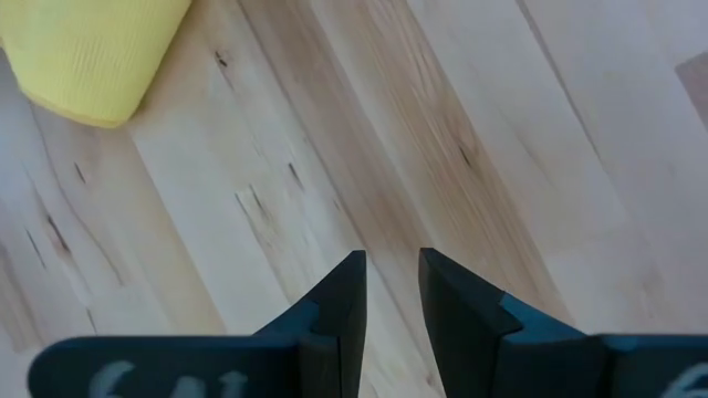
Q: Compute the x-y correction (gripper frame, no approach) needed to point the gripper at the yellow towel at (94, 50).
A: left 13.5 cm, up 6.6 cm
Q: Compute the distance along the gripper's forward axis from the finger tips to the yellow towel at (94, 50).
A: 8.5 cm
